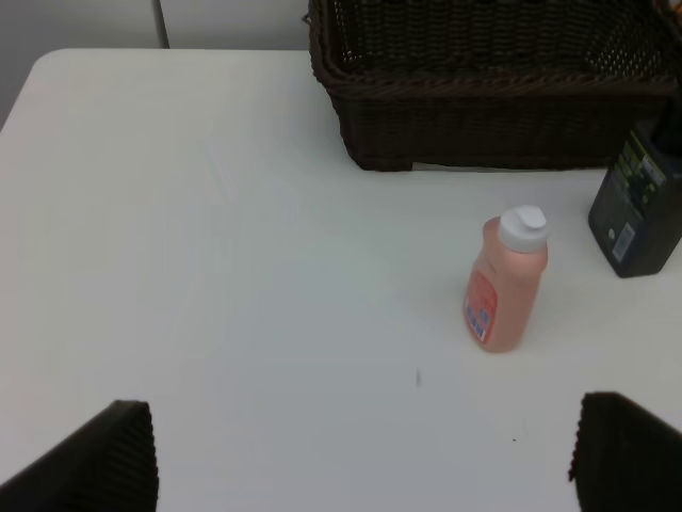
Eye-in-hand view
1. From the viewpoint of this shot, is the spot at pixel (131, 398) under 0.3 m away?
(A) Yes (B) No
(B)
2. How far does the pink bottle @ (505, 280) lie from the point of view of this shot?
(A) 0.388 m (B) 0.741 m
(A)
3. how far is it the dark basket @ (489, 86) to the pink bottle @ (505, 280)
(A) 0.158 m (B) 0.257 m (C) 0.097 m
(A)
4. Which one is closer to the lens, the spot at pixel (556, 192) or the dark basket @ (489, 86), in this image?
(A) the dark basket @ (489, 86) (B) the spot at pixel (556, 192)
(A)
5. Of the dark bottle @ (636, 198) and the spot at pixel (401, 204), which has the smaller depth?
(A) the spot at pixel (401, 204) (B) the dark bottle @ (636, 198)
(B)
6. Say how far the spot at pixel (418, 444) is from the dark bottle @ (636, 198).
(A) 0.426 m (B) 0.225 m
(B)
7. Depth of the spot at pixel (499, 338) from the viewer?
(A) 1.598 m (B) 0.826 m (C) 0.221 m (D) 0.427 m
(D)
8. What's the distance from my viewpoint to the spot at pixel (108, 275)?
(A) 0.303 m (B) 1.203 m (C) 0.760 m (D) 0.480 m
(D)
